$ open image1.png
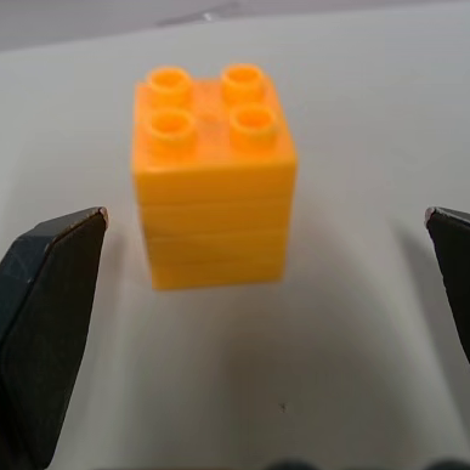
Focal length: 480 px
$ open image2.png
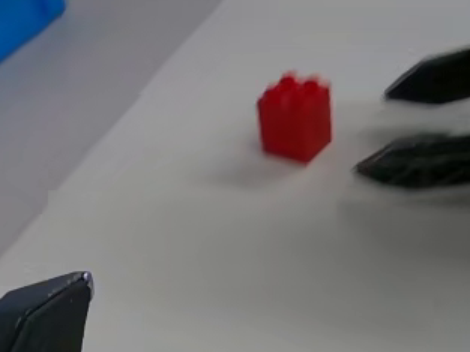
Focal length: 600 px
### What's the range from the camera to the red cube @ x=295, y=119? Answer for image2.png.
327 mm

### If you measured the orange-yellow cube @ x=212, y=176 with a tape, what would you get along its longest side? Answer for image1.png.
48 mm

